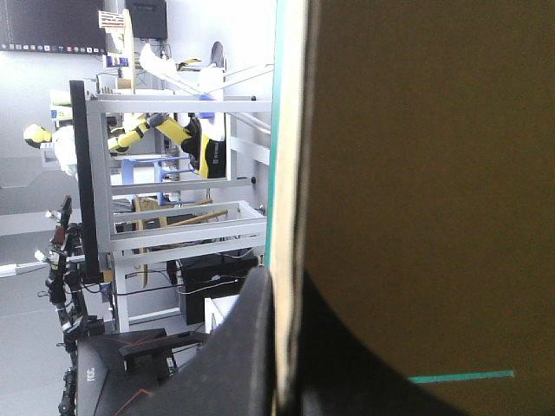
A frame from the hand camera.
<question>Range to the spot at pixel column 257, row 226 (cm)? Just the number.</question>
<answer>204</answer>
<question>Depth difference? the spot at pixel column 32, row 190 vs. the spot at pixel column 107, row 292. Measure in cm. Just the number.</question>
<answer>245</answer>
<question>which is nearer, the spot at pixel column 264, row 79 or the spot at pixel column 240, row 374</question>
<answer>spot at pixel column 240, row 374</answer>
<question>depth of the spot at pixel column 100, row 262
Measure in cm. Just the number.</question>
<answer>176</answer>
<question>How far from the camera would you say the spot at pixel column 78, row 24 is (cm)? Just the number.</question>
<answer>444</answer>
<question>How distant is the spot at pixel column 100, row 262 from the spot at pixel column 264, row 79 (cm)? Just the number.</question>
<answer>147</answer>
